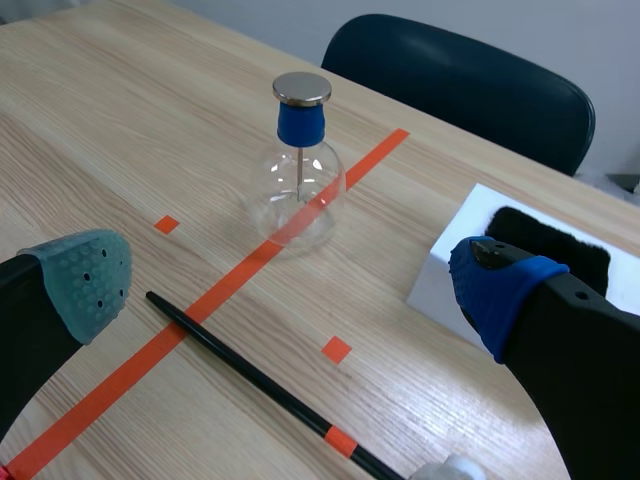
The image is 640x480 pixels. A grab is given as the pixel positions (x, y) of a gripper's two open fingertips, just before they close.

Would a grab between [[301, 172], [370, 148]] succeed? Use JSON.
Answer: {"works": false, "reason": "misses"}

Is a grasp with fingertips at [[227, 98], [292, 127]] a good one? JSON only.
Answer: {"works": false, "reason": "finger_hits_object"}

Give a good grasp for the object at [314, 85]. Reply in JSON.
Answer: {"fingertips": [[256, 130], [340, 107]]}

